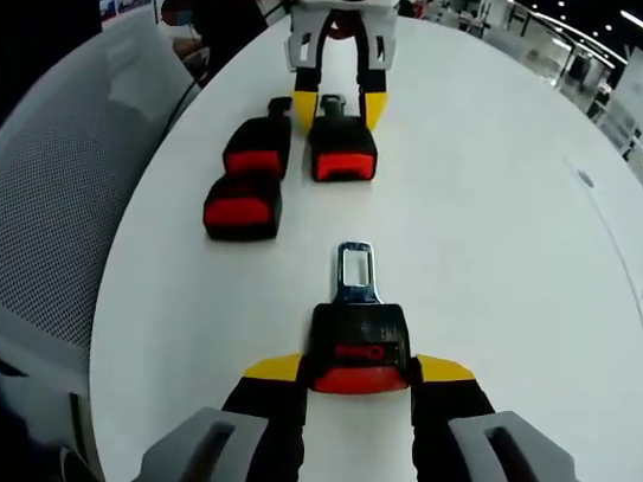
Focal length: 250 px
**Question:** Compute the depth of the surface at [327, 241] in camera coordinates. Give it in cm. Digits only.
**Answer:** 17.4

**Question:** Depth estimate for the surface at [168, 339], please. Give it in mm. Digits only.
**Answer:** 136

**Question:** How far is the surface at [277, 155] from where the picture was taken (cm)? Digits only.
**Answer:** 18.2

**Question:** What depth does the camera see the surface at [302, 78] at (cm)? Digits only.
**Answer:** 19.0

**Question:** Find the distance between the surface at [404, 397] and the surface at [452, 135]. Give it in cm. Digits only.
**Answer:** 27.3

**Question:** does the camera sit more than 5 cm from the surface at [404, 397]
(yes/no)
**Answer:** yes

